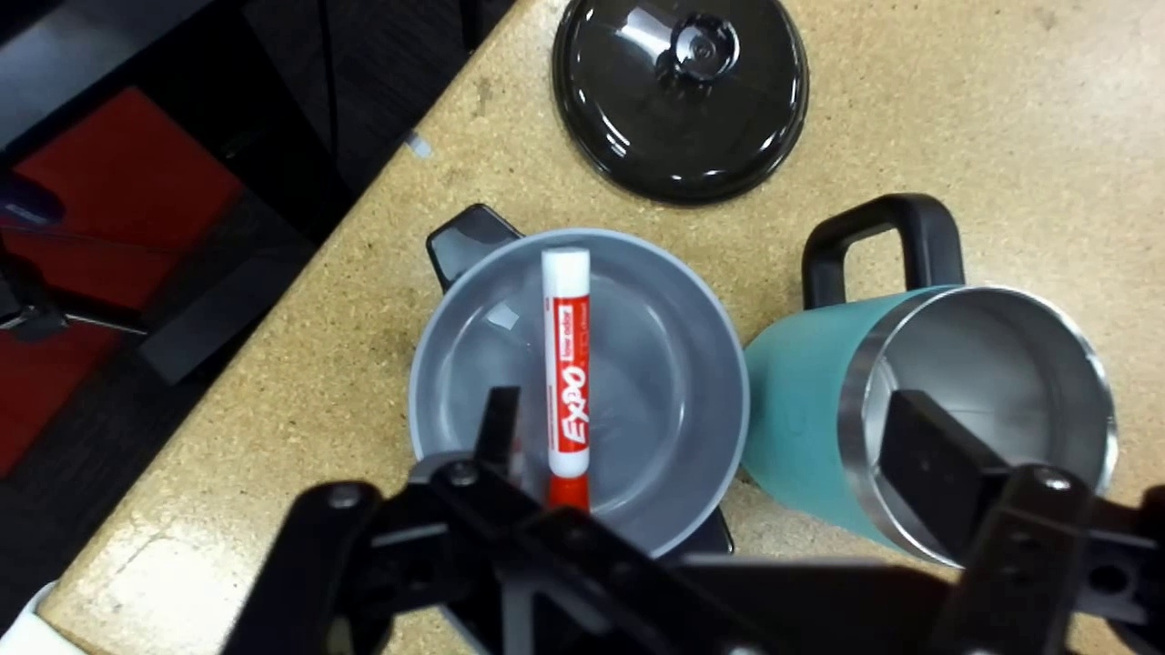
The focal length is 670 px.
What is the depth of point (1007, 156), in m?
0.341
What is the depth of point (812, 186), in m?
0.324
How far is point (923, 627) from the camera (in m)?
0.084
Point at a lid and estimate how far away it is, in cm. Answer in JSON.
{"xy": [681, 74], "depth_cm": 29.1}
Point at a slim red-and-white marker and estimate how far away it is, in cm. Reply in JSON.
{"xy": [564, 260], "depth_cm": 23.9}
